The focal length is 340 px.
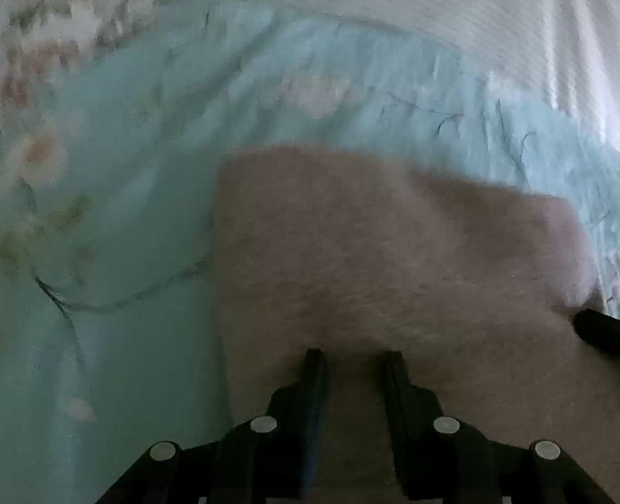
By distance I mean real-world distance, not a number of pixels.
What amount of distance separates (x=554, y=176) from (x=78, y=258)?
407 mm

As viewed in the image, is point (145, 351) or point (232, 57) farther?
point (232, 57)

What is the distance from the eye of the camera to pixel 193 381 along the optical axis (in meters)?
0.130

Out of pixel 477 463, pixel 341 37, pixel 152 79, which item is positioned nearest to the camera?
pixel 477 463

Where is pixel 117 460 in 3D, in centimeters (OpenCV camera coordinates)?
(-8.3, 8.2, 10.3)

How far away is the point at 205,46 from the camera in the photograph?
27.4 cm

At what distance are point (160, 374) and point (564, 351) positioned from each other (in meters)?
0.200

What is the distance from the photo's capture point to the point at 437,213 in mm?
171

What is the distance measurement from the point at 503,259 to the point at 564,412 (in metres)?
0.090

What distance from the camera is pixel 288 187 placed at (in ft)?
0.526

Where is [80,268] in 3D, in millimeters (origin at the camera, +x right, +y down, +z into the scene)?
(-123, 6, 150)

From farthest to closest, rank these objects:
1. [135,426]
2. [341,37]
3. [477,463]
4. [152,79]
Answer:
[341,37] > [152,79] > [135,426] > [477,463]

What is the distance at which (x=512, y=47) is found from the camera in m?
0.318

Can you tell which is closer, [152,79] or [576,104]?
[152,79]

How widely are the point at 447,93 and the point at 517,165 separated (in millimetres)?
100

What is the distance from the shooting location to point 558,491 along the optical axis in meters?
0.043

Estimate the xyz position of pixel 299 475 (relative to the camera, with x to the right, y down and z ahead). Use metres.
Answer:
(-0.004, 0.049, 0.064)

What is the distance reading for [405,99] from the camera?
0.276 m

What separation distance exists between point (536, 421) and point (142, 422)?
0.573 ft

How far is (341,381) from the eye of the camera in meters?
0.119

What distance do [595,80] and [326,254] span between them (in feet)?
1.643

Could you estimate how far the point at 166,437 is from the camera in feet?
0.373

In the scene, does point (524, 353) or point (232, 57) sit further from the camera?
point (232, 57)
